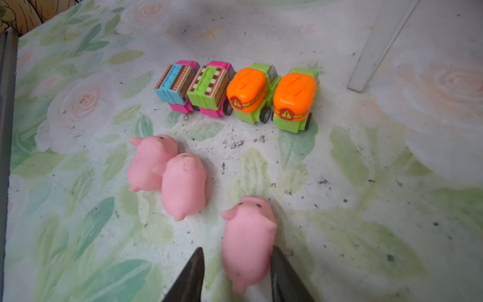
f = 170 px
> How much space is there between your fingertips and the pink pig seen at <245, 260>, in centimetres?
0.8 cm.
